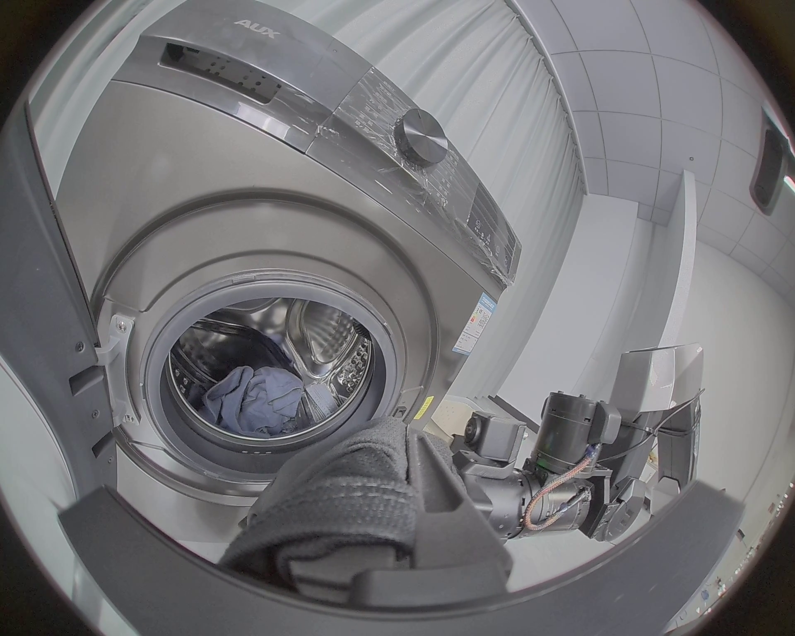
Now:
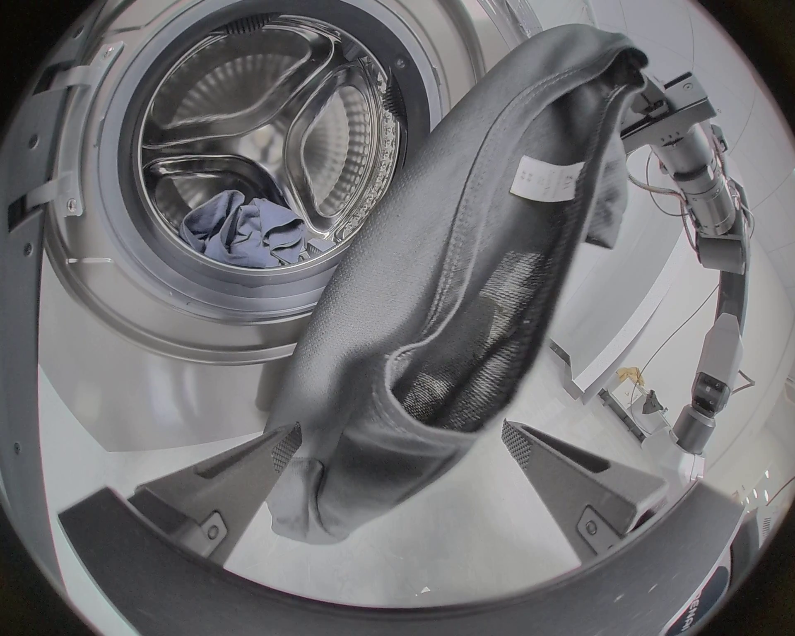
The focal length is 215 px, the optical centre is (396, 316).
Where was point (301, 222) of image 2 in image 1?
[298, 386]
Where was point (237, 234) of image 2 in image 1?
[248, 396]
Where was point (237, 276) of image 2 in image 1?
[248, 445]
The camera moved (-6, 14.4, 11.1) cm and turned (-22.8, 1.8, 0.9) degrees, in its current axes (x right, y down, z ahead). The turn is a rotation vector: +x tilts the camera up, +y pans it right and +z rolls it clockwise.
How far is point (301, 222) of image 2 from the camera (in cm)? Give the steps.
Same point in image 1: (298, 386)
Lens distortion: too large to triangulate
Estimated depth ≈ 34.6 cm
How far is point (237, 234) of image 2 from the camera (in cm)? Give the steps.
Same point in image 1: (248, 396)
Lens distortion: too large to triangulate
Estimated depth ≈ 28.3 cm
